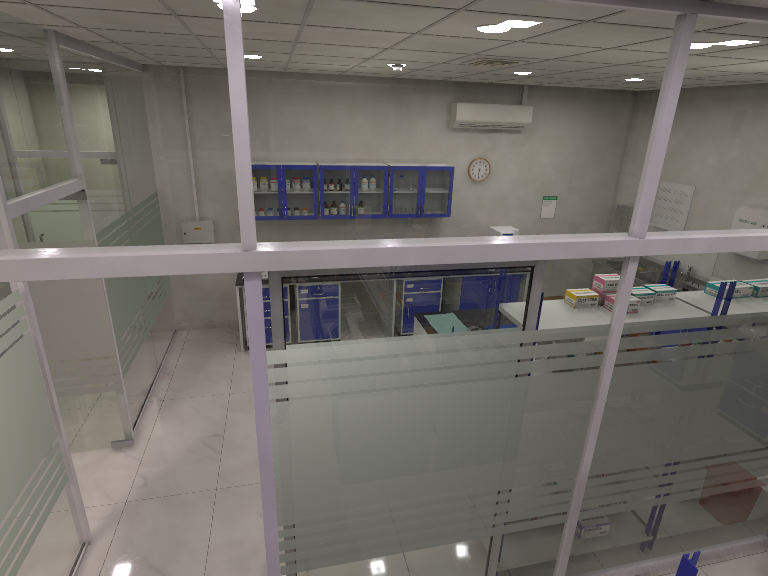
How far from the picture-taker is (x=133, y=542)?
2940 mm

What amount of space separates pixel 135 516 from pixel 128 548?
25.8 centimetres

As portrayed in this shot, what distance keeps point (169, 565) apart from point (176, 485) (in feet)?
2.23

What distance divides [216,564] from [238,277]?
9.999 feet

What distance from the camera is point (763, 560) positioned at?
9.725ft

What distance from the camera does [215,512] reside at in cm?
318.0

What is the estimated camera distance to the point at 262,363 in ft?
5.78

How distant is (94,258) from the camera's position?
1.48 meters

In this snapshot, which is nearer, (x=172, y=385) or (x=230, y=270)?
(x=230, y=270)

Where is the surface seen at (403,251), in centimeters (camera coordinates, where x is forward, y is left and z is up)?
(171.3, -7.3, 13.6)

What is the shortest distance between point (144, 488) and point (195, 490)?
374mm

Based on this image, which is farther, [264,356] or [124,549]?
[124,549]

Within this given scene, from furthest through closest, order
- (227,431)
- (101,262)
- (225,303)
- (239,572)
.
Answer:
1. (225,303)
2. (227,431)
3. (239,572)
4. (101,262)

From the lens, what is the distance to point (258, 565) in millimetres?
2819

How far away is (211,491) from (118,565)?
0.69 metres

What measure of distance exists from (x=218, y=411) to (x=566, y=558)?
10.071 feet

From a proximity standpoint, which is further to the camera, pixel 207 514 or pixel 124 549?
pixel 207 514

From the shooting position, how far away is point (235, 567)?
280.1 cm

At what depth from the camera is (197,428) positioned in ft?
13.17

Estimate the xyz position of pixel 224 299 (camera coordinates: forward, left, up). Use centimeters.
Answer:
(577.3, 200.3, -14.4)

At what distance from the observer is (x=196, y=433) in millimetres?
3951

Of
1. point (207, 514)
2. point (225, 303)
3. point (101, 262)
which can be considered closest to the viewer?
point (101, 262)

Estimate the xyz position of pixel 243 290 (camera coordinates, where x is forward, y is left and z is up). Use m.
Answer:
(5.052, 1.544, -0.027)
